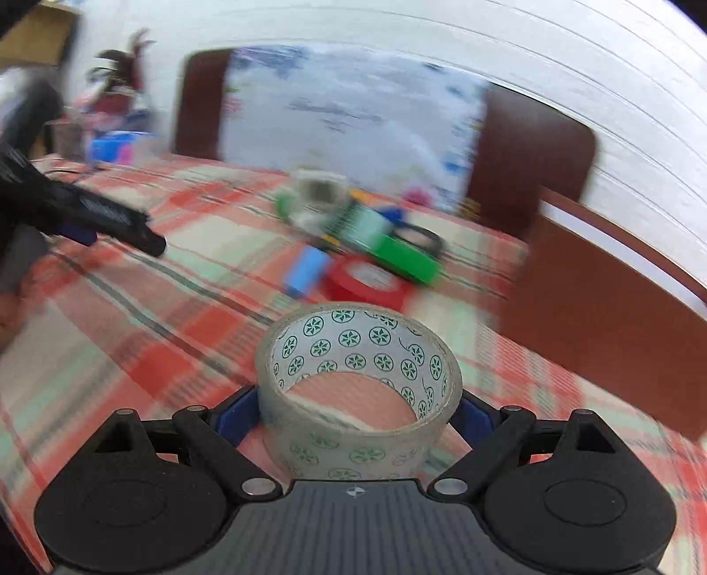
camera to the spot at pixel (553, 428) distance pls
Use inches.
3.1
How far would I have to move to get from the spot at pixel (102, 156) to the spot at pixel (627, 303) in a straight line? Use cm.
83.0
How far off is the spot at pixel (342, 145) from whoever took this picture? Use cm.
51.6
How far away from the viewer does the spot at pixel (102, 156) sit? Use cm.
45.7
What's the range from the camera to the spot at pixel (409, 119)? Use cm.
46.1
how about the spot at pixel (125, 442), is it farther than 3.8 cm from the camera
yes
